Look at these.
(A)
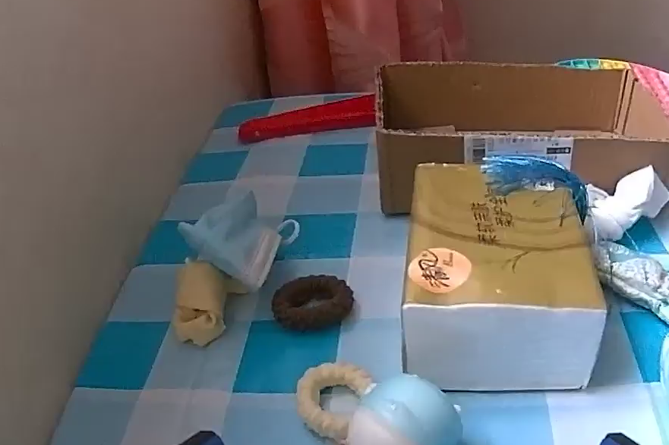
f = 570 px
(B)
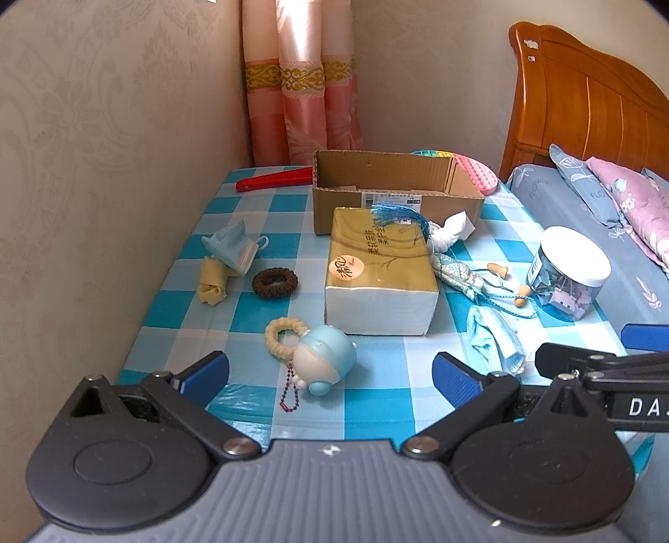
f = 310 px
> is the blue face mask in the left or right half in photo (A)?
Left
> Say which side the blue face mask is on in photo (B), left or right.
Right
